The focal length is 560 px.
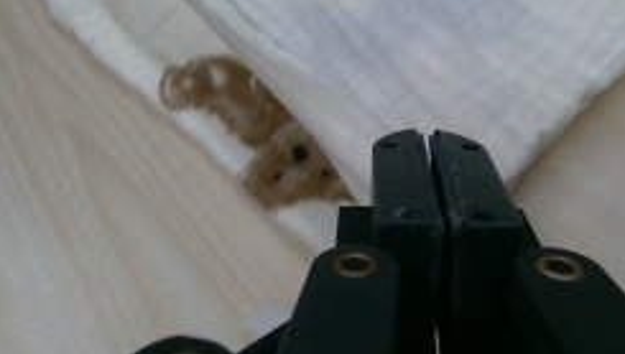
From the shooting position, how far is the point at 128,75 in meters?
0.19

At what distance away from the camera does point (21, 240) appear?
0.16 m

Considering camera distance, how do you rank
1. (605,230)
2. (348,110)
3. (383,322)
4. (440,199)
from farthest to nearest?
(348,110), (605,230), (440,199), (383,322)

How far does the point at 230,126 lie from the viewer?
0.558ft

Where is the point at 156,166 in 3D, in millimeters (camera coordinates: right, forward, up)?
(-45, 168, 3)

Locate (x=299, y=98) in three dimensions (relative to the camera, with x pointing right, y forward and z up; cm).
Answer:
(-0.3, 16.3, 2.3)

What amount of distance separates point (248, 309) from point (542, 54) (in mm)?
113

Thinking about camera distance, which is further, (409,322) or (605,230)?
(605,230)

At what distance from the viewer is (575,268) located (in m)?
0.07

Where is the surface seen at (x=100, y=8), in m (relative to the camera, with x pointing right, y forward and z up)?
(-0.077, 0.207, 0.062)

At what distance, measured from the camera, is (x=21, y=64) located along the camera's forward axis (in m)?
0.20

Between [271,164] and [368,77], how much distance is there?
0.04 m

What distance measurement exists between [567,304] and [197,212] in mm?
114

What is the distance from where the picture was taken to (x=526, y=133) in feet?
0.48

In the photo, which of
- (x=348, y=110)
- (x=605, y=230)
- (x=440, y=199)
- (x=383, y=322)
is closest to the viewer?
(x=383, y=322)

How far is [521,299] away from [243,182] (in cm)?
10.5

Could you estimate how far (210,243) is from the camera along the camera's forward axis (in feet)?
0.50

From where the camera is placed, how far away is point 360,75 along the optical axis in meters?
0.17

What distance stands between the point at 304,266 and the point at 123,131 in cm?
7.4

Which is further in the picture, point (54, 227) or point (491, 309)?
point (54, 227)

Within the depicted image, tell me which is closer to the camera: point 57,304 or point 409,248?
point 409,248

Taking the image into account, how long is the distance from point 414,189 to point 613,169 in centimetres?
8.7

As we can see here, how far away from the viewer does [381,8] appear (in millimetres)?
184
